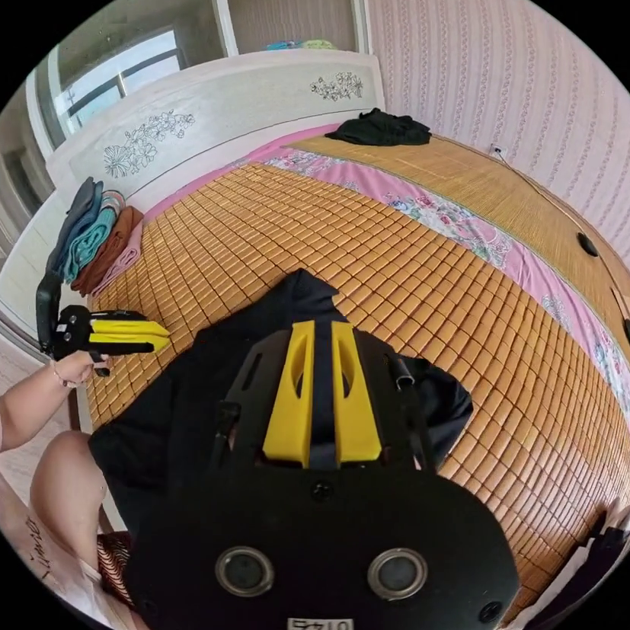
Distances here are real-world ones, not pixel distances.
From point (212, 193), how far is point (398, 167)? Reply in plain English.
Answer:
The Euclidean distance from point (212, 193) to point (398, 167) measures 56.3 cm.
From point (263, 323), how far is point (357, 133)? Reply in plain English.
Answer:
The Euclidean distance from point (263, 323) to point (357, 133) measures 87.7 cm.
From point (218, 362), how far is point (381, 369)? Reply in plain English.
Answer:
The Euclidean distance from point (218, 362) to point (381, 369) measures 23.5 cm.
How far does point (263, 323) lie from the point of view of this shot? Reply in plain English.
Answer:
In camera coordinates, point (263, 323) has a depth of 27.7 cm.
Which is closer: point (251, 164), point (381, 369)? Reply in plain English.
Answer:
Comparing point (251, 164) with point (381, 369), the nearer to the camera is point (381, 369).
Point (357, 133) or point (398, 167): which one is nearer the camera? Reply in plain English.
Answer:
In this photo, of point (357, 133) and point (398, 167), the one closer to the camera is point (398, 167).
